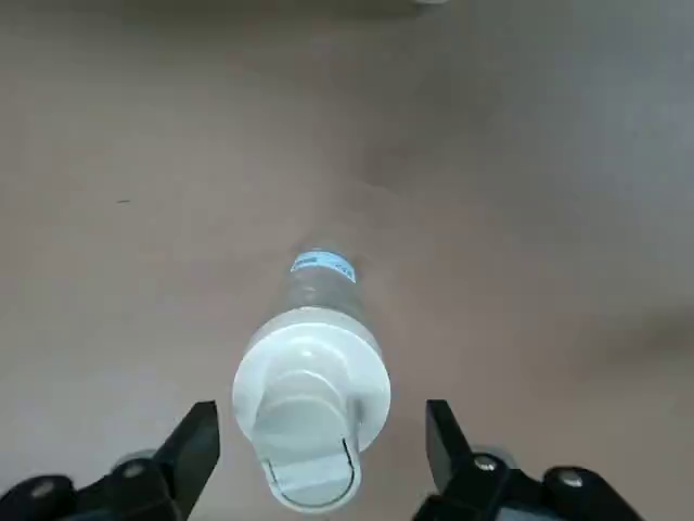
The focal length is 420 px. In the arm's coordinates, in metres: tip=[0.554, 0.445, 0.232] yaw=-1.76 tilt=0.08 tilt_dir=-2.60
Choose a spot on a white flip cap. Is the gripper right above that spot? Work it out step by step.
White flip cap: at (312, 399)
Spot straight below the gripper: (325, 409)
Gap right in the picture ≈ -0.003 m
Gap up in the picture ≈ 0.022 m
Picture right, in the arm's axes = (cos(yaw), sin(yaw)) = (cos(-1.76), sin(-1.76)) = (-0.188, -0.982)
Picture up, in the arm's axes = (-sin(yaw), cos(yaw)) = (0.982, -0.188)
Move = gap right · picture right + gap up · picture up = -0.003 · (-0.188, -0.982) + 0.022 · (0.982, -0.188) = (0.022, -0.001) m
Goal = tip + move = (0.554, 0.445) + (0.022, -0.001) = (0.576, 0.444) m
Distance to move = √(0.022² + (-0.001)²) = 0.022 m
Lined up (within 0.02 m)? 0.022 ≥ 0.02, so no
